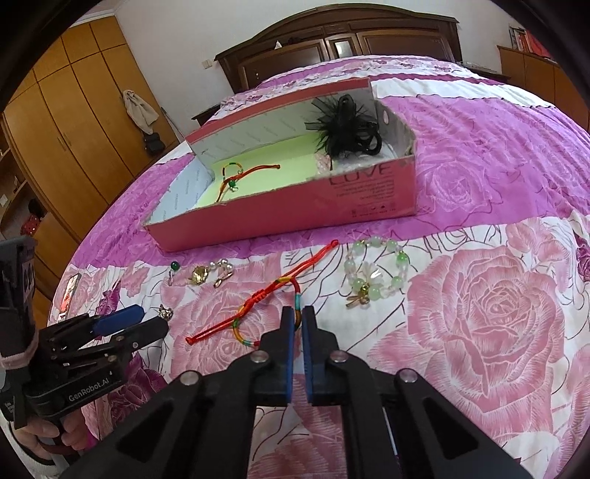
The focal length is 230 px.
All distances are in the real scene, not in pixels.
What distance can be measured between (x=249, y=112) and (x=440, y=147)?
0.776ft

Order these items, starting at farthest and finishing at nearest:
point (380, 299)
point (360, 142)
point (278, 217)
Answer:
point (360, 142) → point (278, 217) → point (380, 299)

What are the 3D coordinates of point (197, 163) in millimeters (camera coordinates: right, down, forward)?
(-153, -146, 311)

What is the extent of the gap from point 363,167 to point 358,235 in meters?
0.052

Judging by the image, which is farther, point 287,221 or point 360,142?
point 360,142

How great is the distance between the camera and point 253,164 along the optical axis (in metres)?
0.300

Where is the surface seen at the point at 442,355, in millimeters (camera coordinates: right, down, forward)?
(76, 51, 90)

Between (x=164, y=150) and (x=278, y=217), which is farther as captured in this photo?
(x=164, y=150)

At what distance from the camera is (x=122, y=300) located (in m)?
0.211

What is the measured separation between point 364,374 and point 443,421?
1.31 inches

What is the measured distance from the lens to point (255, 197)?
158 millimetres

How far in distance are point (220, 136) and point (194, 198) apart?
0.327 ft

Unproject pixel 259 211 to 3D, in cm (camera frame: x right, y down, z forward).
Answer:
(-2.8, -3.4, 17.1)

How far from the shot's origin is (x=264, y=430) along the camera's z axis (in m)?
0.097

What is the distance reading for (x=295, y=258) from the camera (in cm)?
17.1

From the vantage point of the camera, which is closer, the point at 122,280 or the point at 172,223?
the point at 172,223

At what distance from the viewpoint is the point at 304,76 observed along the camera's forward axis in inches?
40.97

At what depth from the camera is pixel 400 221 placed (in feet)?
0.523

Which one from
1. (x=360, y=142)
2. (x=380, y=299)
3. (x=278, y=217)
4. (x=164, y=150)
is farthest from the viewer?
(x=164, y=150)

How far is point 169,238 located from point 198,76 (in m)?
2.249

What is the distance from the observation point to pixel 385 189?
0.145 metres

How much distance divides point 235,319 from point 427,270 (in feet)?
0.440

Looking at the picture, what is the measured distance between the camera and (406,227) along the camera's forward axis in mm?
154
